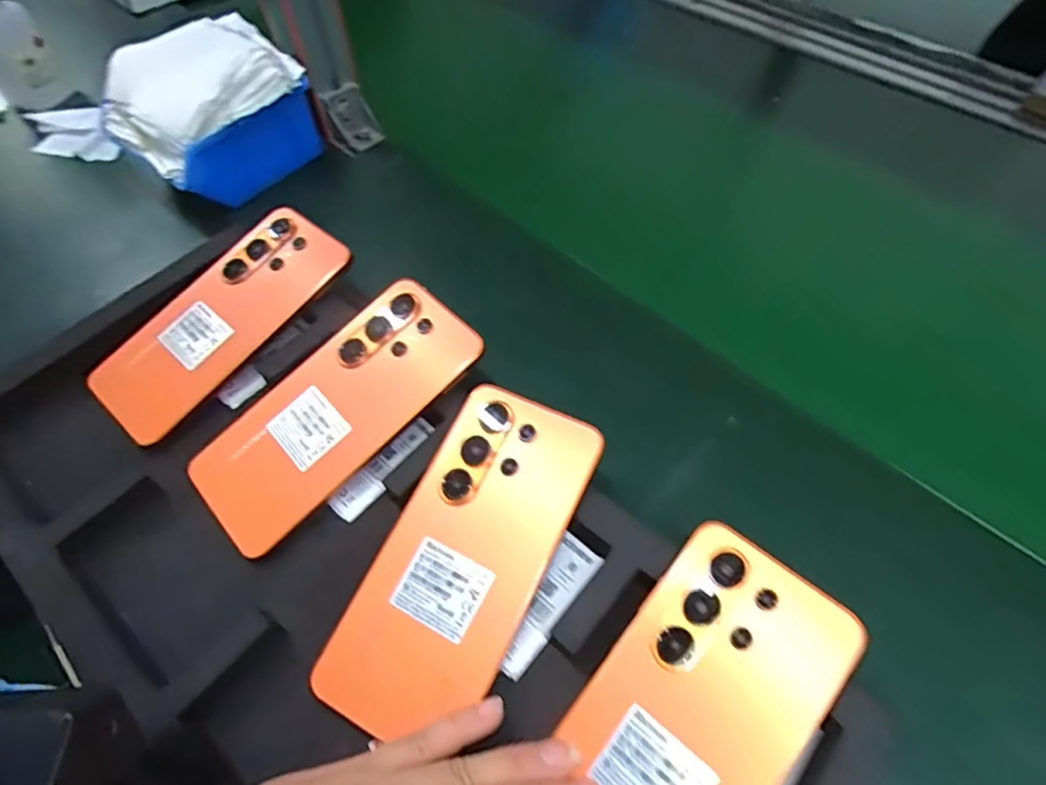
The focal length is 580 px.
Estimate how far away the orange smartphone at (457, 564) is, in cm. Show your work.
Edges: (553, 409), (370, 734)
True size parallel to the image plane ≈ 18.1 cm
Size in pixels = √((553 − 370)² + (734 − 409)²) = 373 px
Distance = focal length × true size ÷ size in pixels = 580 × 18.1 ÷ 373 = 28.1 cm
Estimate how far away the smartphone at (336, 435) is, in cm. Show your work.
Edges: (214, 518), (446, 306)
True size parallel to the image plane ≈ 17.9 cm
Size in pixels = √((446 − 214)² + (518 − 306)²) = 314 px
Distance = focal length × true size ÷ size in pixels = 580 × 17.9 ÷ 314 = 33.1 cm
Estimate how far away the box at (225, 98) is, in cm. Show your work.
Edges: (102, 122), (316, 122)
True size parallel to the image plane ≈ 17.1 cm
Size in pixels = 316 − 102 = 214 px
Distance = focal length × true size ÷ size in pixels = 580 × 17.1 ÷ 214 = 46.3 cm
